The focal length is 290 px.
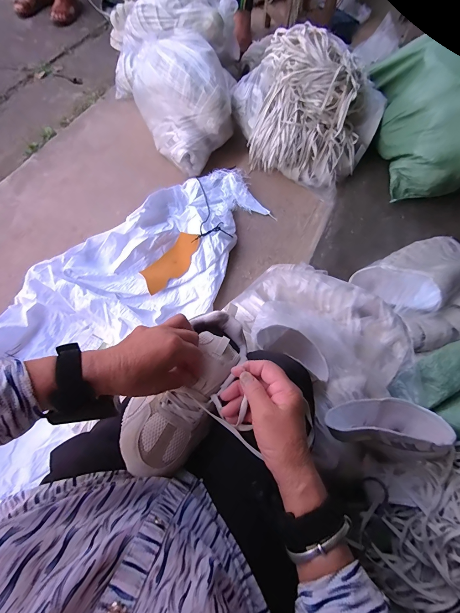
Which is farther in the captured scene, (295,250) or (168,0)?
(168,0)

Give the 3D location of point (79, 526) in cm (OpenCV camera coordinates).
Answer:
(-12.5, 18.2, 23.8)

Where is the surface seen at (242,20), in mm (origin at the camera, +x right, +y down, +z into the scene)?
(59, -1376, 1397)

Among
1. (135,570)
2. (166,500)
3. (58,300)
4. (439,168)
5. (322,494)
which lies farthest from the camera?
(439,168)

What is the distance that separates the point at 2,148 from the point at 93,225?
60.1 centimetres

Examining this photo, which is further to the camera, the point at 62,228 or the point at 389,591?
the point at 62,228

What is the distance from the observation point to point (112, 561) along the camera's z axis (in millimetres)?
220

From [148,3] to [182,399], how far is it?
1.548m

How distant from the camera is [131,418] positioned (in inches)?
14.72

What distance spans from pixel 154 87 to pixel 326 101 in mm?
617

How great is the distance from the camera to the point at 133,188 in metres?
1.135

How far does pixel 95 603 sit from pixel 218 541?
15.7 centimetres

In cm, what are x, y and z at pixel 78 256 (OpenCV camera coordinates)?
(-49.6, -16.3, 94.2)

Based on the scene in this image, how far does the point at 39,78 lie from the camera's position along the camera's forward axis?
1.470m

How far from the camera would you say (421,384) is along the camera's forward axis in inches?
23.96

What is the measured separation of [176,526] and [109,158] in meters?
1.270

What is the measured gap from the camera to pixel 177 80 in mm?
1000

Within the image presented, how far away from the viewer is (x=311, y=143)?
1002 millimetres

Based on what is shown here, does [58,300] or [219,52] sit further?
[219,52]

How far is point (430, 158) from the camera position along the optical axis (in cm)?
94.5

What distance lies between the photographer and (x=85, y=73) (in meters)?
1.561

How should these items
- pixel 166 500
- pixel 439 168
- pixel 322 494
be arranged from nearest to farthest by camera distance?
pixel 322 494, pixel 166 500, pixel 439 168

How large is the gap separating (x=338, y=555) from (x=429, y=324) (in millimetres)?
587
